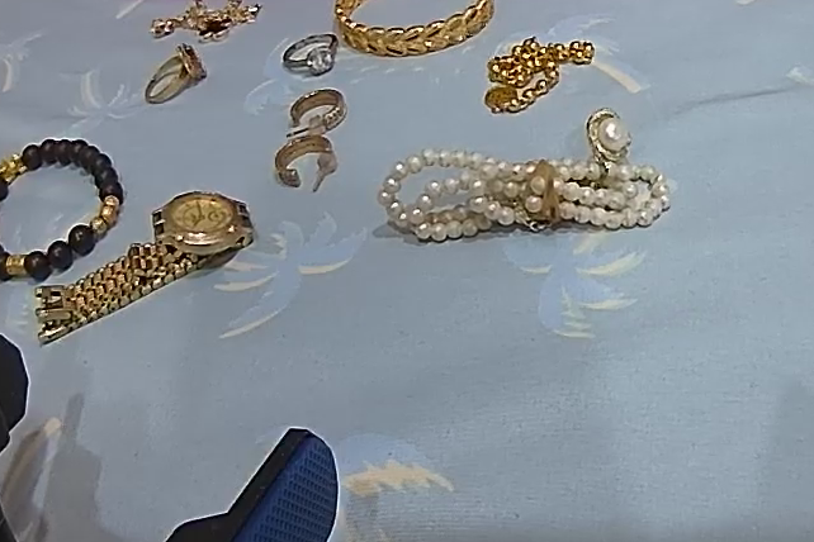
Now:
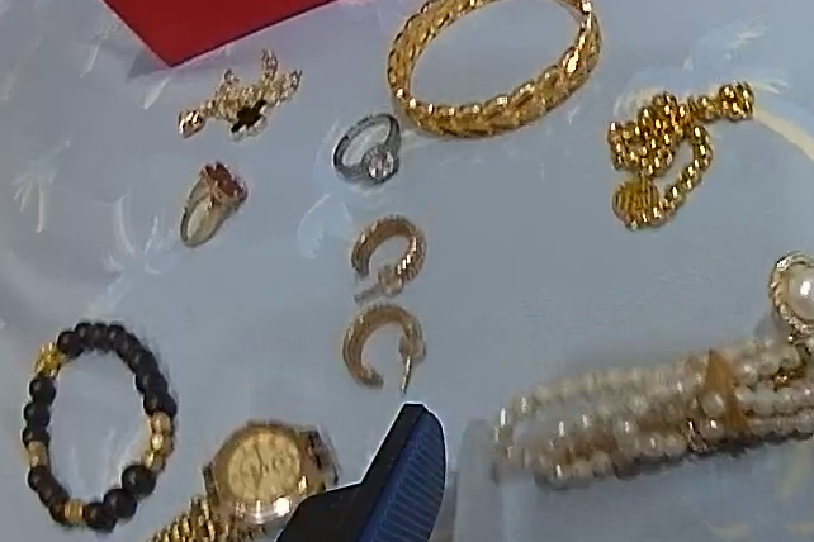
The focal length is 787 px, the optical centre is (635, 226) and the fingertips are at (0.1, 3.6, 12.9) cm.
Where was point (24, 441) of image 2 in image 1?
out of view
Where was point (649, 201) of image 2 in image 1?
[511, 98]
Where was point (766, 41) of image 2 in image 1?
[610, 24]
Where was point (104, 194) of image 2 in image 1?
[72, 69]
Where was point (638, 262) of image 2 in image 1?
[497, 130]
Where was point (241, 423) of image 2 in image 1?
[186, 192]
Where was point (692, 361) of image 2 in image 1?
[526, 163]
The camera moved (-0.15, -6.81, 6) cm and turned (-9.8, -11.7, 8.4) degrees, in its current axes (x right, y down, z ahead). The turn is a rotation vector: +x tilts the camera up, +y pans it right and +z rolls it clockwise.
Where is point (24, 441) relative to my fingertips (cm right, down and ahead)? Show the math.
In image 1: out of view, so can't triangulate
Depth: about 16.2 cm
Right of the camera: about -16.8 cm
Down from the camera: about 5.9 cm
Offset = (right, down, depth) - fingertips = (-16.8, 5.9, 16.2) - (0.1, 3.6, 12.9) = (-16.9, 2.3, 3.3) cm
If I closed now, would that point be between the fingertips? no
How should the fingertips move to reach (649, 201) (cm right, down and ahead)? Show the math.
In image 1: (511, 98)
Lens distortion: small
Without the rotation = (511, 98) rotated by (9.8, 11.7, -8.4) degrees = (643, -34)
Shift in y = -34 - 201 = -235 px
Pixels from centre = -34 - 226 = -260 px
Depth = (focal length * move down - pixels from centre * move ahead) / shift = (787 * (-6.81) - (-260) * 6) / (-235) = (-5359.47 - (-1560)) / (-235) = -3799.47 / (-235) = 16.2 cm
Right of the camera = (x - centre x) * depth / focal length = (649 - 635) * 16.2 / 787 = 0.3 cm
Down from the camera = (y - centre y) * depth / focal length = (201 - 226) * 16.2 / 787 = -0.5 cm
Offset = (right, down, depth) - fingertips = (0.3, -0.5, 16.2) - (0.1, 3.6, 12.9) = (0.2, -4.1, 3.3) cm
If I closed now, would that point be between the fingertips? no
